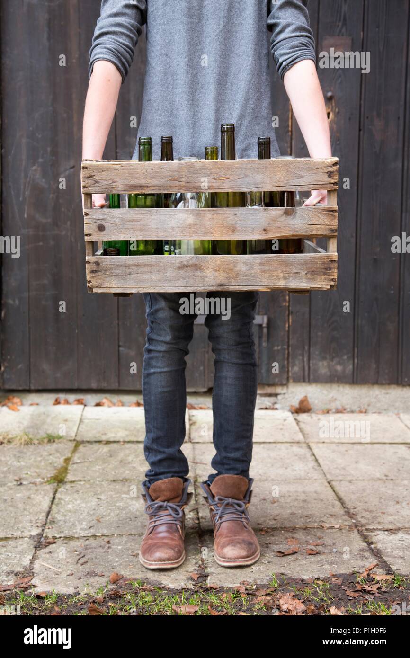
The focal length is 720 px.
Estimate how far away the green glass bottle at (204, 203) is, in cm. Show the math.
Opposite edges: (209, 146), (202, 255)
Real size ~ 31.3 cm
Size in pixels = sqrt((209 - 202)**2 + (255 - 146)**2) = 109 px
Distance = focal length * real size / size in pixels = 720 * 31.3 / 109 = 206.8 cm
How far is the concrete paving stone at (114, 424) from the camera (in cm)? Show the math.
Opposite edges: (79, 423), (144, 424)
Real size ~ 33.5 cm
Size in pixels = sqrt((144 - 79)**2 + (424 - 423)**2) = 65 px
Distance = focal length * real size / size in pixels = 720 * 33.5 / 65 = 371.1 cm
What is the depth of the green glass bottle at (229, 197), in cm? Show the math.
Opposite edges: (229, 123), (229, 255)
Real size ~ 37.5 cm
Size in pixels = 255 - 123 = 132 px
Distance = focal length * real size / size in pixels = 720 * 37.5 / 132 = 204.5 cm
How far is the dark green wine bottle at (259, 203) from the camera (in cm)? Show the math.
Opposite edges: (258, 191), (258, 254)
Real size ~ 17.9 cm
Size in pixels = 254 - 191 = 63 px
Distance = focal length * real size / size in pixels = 720 * 17.9 / 63 = 204.6 cm
